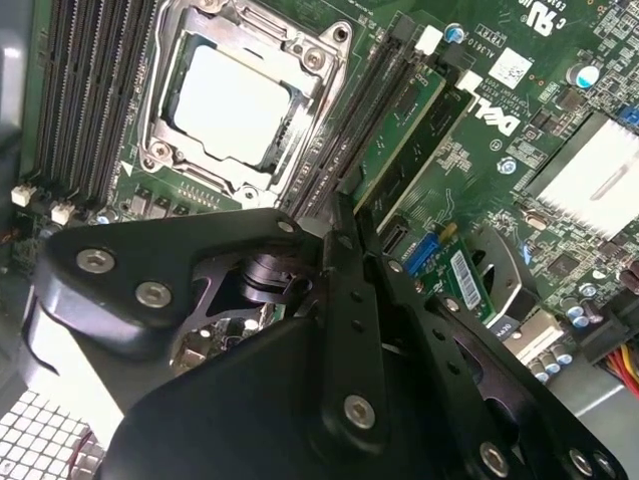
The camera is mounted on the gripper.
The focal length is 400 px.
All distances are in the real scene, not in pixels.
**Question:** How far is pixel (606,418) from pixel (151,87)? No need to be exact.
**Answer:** 28 centimetres

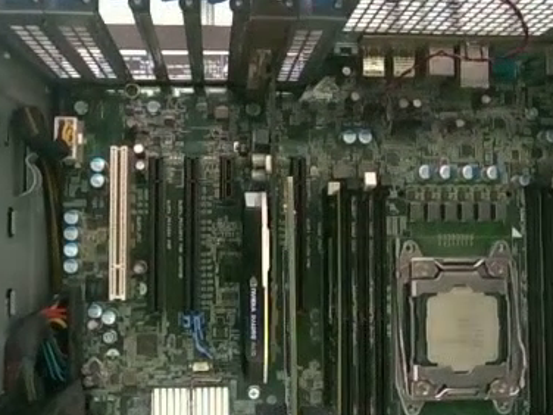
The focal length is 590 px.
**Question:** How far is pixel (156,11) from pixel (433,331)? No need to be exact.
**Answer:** 23 centimetres

